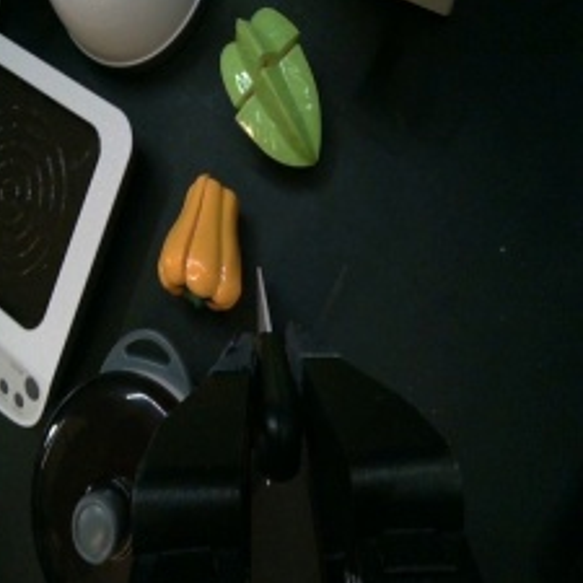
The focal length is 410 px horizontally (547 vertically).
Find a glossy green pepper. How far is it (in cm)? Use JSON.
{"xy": [275, 89], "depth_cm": 22.5}
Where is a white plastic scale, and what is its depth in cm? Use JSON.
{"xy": [24, 169], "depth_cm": 27.3}
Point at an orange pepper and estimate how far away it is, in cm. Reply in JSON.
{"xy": [205, 242], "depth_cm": 23.1}
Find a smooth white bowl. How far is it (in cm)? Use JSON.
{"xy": [123, 3], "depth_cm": 25.2}
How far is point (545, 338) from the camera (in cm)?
22.0
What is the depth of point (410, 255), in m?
0.24
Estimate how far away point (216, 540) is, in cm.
7.1
